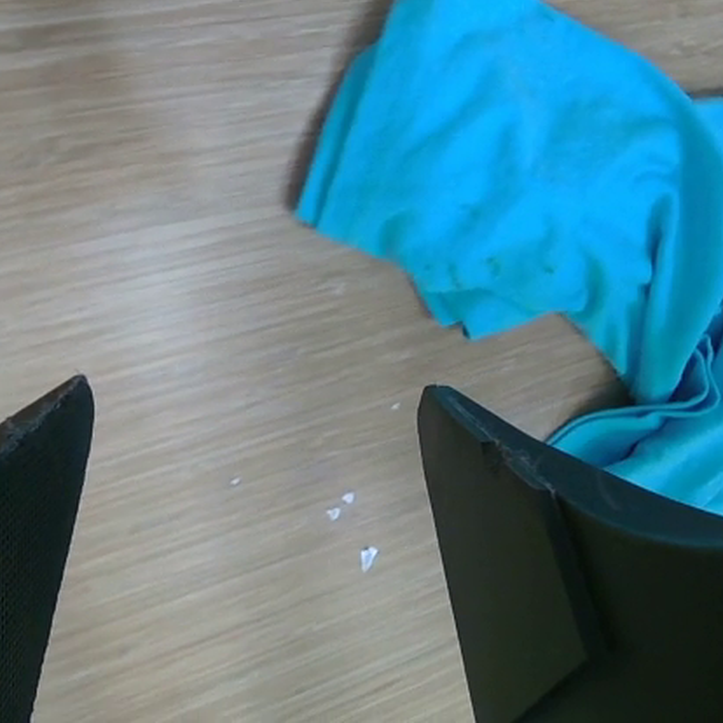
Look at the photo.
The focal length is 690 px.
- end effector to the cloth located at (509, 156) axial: 5 in
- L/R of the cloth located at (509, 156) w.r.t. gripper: right
